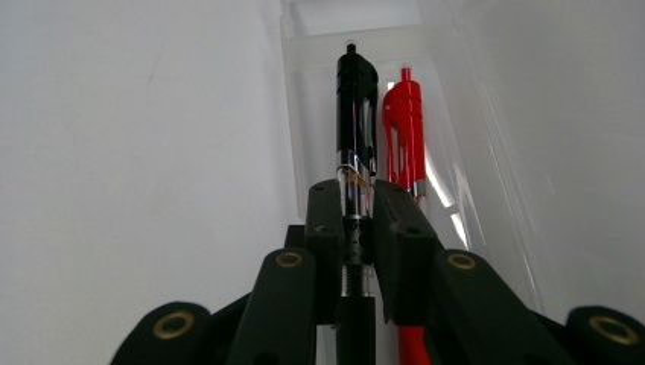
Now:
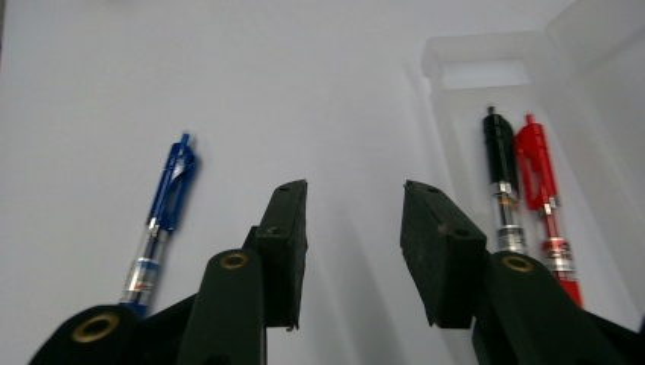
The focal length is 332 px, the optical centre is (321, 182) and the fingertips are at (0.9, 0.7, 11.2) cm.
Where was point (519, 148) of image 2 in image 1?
[385, 113]
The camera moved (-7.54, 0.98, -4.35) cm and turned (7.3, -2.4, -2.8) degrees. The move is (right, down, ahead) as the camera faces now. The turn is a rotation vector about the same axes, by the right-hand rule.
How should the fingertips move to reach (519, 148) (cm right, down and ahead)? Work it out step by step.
Match in image 1: (385, 113)
Lens distortion: small
Without the rotation = (385, 113) rotated by (-7.3, 2.4, 2.8) degrees = (401, 159)
Parallax in x = 401 − 519 = -118 px
Pixels from centre = 401 − 321 = 80 px
Depth = (focal length × move right − pixels from centre × move ahead) / parallax = (332 × (-7.54) − 80 × (-4.35)) / (-118) = (-2503.28 − (-348)) / (-118) = -2155.28 / (-118) = 18.3 cm
Right of the camera = (x − centre x) × depth / focal length = (519 − 321) × 18.3 / 332 = 10.9 cm
Down from the camera = (y − centre y) × depth / focal length = (148 − 182) × 18.3 / 332 = -1.9 cm
From the fingertips = (right, down, depth) − fingertips = (10.9, -1.9, 18.3) − (0.9, 0.7, 11.2) = (10.0, -2.6, 7.1) cm
Would closing now pinch that exact spot? no
